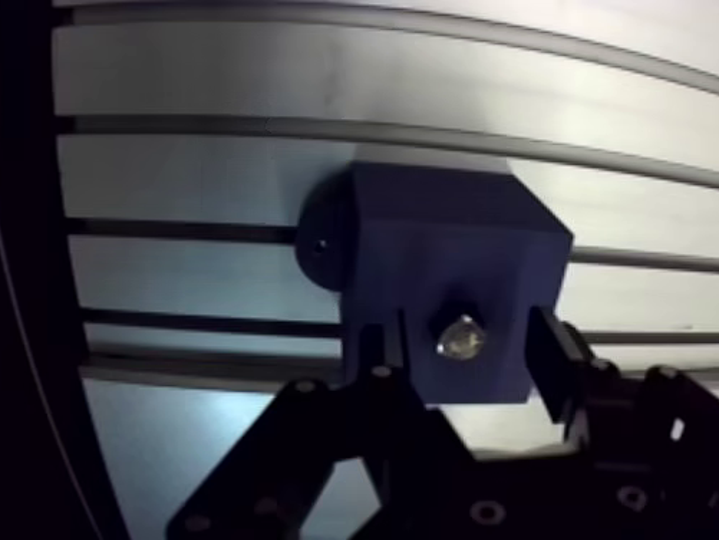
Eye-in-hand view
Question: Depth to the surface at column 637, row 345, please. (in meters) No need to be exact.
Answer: 0.29 meters

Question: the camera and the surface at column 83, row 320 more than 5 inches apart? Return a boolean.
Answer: true

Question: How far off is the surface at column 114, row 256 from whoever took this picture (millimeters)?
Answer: 249 millimeters

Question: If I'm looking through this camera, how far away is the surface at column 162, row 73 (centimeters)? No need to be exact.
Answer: 21 centimeters

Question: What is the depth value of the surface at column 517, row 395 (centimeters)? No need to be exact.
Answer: 21 centimeters

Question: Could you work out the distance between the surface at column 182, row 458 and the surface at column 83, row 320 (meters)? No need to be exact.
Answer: 0.10 meters

